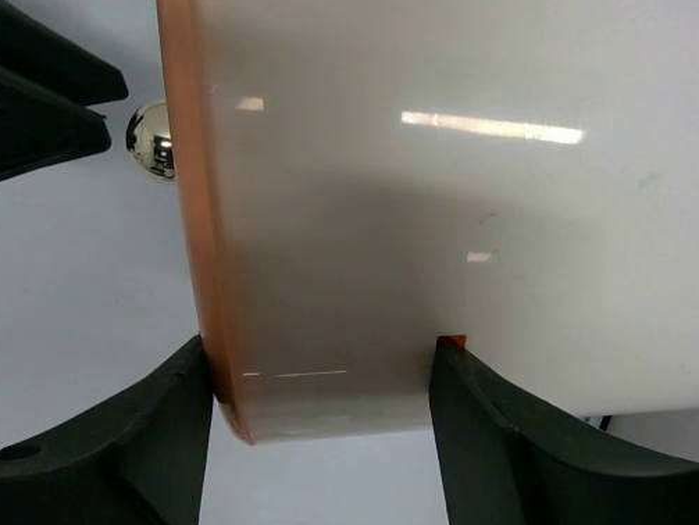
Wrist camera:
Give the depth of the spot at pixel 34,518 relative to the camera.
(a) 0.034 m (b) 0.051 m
(b)

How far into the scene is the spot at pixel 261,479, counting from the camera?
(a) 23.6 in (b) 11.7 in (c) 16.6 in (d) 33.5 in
(c)

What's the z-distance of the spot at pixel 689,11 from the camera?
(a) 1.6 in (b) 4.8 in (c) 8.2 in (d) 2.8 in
(b)

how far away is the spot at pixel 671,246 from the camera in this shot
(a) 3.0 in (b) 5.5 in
(b)

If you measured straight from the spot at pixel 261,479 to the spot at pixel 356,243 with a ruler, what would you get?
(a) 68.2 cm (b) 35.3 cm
(b)

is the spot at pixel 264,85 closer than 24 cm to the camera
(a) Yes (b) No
(a)

